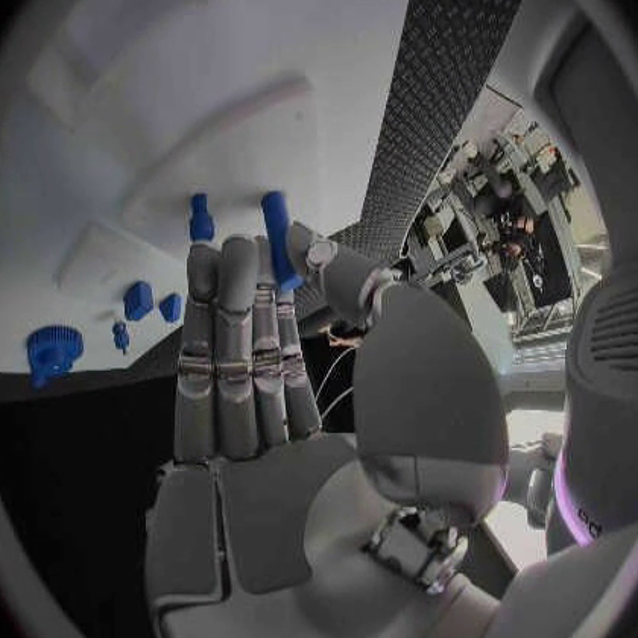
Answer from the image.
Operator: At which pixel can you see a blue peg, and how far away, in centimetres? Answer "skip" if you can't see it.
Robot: (277, 234), 11.6 cm
